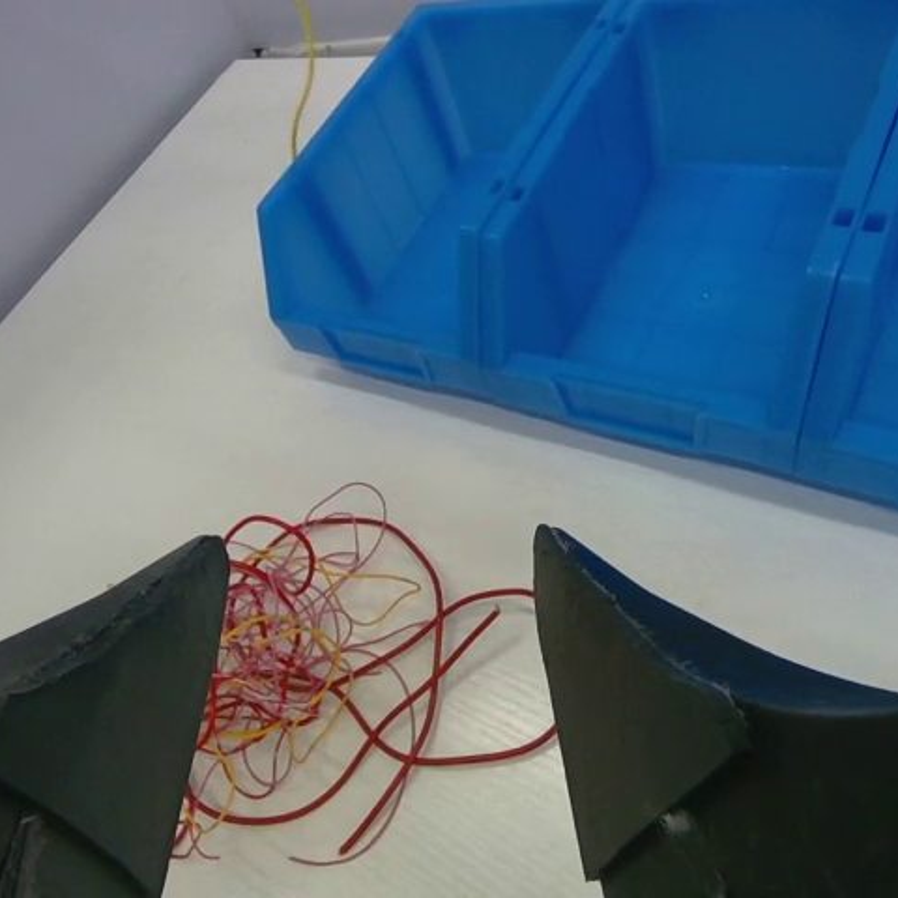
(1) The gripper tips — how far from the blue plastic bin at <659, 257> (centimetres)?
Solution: 36.7 cm
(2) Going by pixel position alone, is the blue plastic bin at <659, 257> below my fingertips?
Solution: no
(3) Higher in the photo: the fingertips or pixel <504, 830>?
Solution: the fingertips
